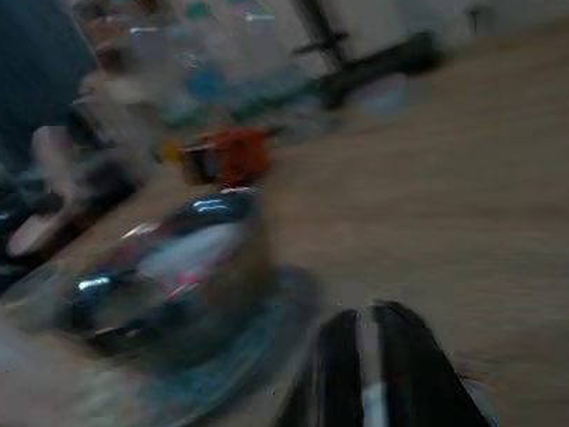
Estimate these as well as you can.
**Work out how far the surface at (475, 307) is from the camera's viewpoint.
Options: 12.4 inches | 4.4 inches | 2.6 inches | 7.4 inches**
12.4 inches

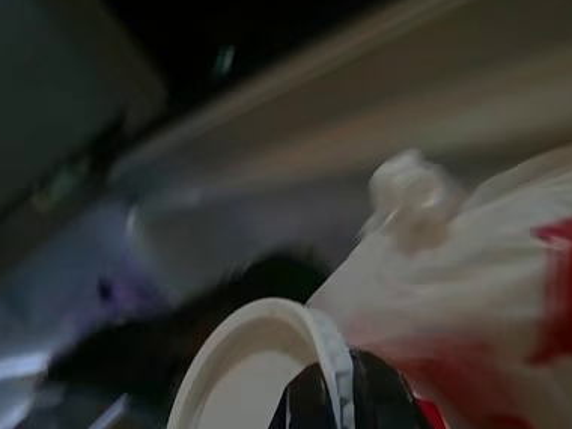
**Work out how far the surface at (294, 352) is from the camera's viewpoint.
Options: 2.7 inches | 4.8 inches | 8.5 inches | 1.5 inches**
4.8 inches

